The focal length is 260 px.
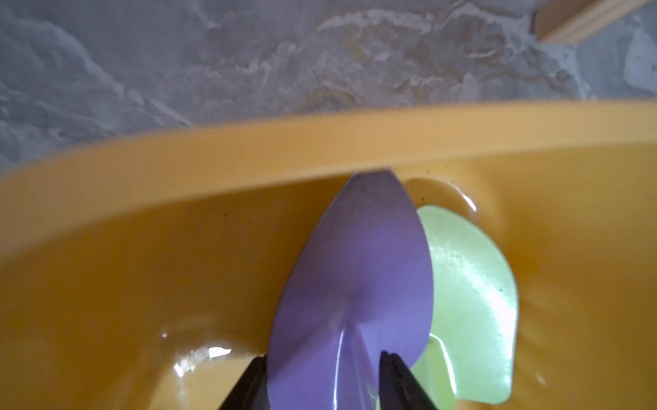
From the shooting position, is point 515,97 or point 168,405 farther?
point 515,97

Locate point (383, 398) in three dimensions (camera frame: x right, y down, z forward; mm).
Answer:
(18, 59, 84)

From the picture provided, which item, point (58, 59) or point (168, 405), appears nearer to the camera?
point (58, 59)

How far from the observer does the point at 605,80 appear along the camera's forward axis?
0.405 feet

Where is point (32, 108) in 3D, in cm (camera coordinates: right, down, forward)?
(-7.9, -2.4, 7.1)

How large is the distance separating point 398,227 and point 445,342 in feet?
0.191

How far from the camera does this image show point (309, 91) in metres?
0.089

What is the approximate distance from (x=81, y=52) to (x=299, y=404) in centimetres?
11.9

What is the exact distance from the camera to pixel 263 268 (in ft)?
0.309

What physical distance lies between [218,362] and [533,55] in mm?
167

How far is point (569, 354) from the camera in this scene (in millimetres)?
93

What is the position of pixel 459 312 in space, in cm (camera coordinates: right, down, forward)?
(5.2, 4.1, 10.5)

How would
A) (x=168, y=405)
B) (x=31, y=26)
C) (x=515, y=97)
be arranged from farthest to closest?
(x=515, y=97)
(x=168, y=405)
(x=31, y=26)

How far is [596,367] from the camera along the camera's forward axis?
8.7 cm

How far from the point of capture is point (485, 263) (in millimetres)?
101

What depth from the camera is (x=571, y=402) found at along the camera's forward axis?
9.4cm

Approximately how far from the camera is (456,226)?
98 millimetres

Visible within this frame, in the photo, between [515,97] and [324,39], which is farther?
[515,97]

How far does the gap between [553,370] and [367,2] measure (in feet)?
0.460

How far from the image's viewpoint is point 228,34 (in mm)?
79

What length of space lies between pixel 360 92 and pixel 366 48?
13mm

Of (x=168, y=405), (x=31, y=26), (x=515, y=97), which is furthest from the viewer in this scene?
(x=515, y=97)
